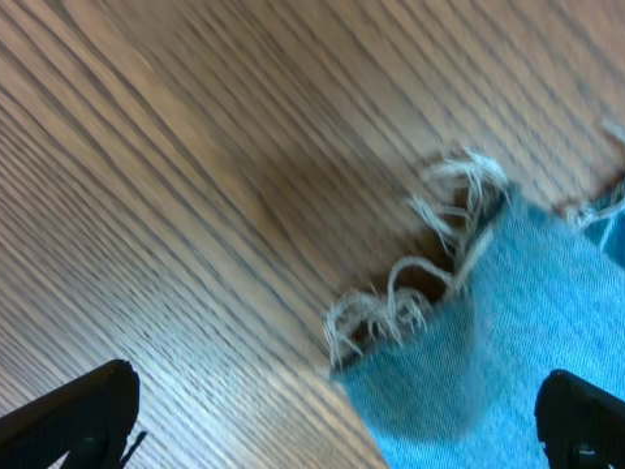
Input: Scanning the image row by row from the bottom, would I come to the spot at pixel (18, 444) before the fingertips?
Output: Yes.
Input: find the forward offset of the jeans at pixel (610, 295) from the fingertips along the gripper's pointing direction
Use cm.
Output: Roughly 5.1 cm.
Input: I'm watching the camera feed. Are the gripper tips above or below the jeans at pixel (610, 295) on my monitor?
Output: Below.
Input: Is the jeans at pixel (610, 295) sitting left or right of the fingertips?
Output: Right.
